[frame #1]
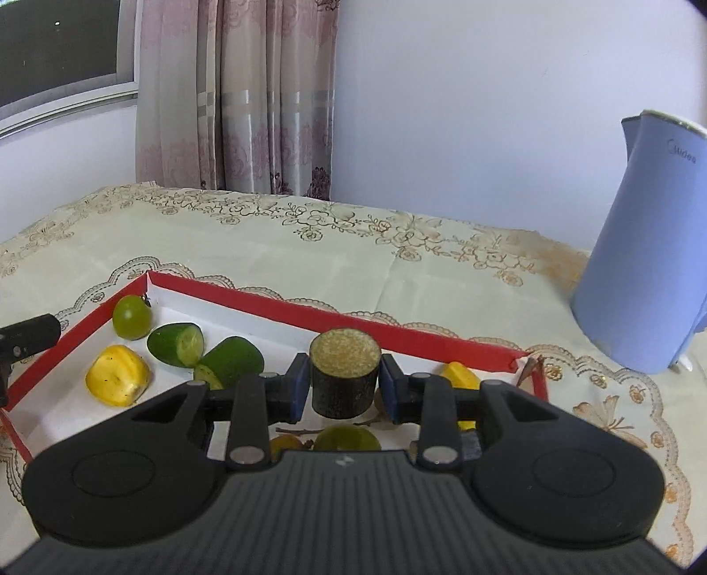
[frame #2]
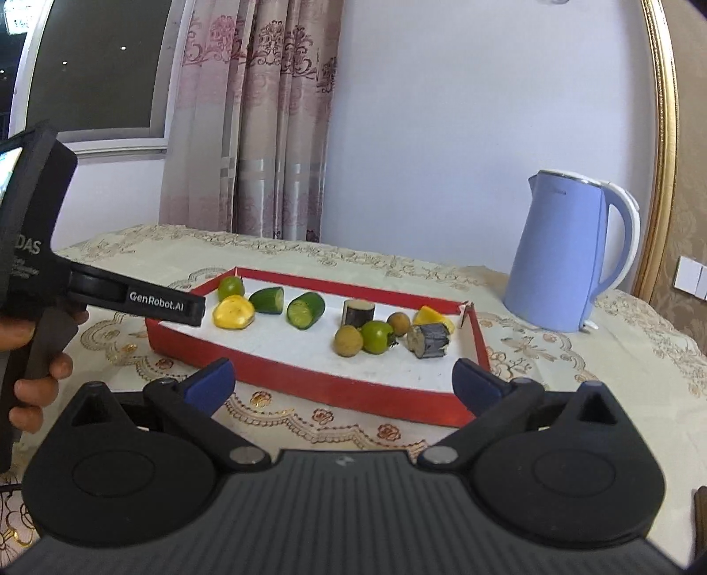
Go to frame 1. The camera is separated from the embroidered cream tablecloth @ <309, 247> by 36.6 centimeters.
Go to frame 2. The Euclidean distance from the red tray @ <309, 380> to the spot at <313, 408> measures 2.5 centimeters.
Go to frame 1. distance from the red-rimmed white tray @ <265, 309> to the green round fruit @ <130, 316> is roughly 10.9 centimeters
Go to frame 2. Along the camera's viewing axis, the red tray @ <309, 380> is 24.2 centimeters out.
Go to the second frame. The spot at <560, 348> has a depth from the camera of 36.3 centimeters.
